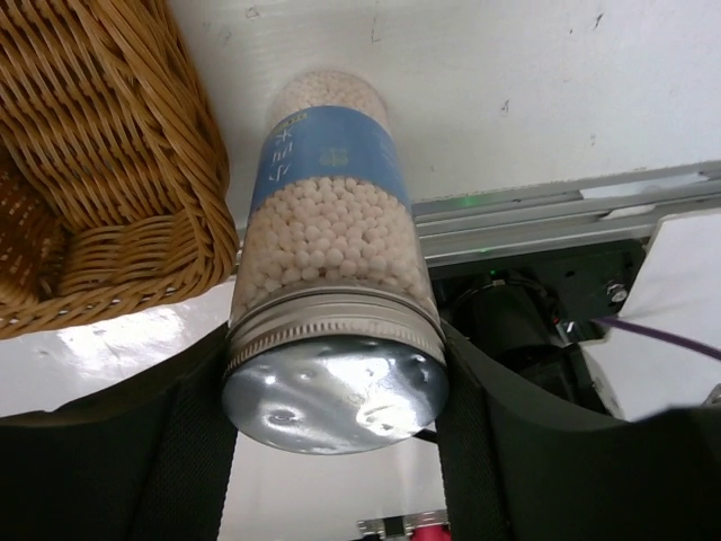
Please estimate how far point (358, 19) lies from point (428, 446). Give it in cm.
Roughly 42.7 centimetres in a straight line.
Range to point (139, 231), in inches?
Roughly 8.7 inches.
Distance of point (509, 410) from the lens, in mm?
About 74 millimetres.
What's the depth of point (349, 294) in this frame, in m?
It's roughly 0.103 metres from the lens.
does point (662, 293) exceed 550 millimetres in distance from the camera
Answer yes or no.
no
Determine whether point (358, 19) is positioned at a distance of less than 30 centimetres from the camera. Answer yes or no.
yes
